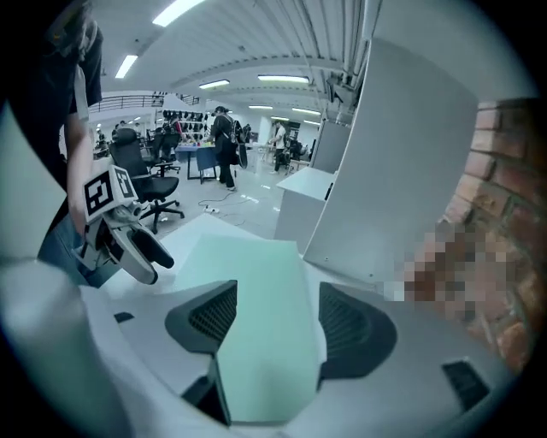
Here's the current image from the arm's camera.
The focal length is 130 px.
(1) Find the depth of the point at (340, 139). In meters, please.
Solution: ~1.69 m.
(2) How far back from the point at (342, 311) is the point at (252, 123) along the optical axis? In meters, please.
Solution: ~4.16 m.
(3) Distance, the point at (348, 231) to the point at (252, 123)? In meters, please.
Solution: ~5.56 m.
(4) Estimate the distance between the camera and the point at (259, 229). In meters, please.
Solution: ~1.56 m.
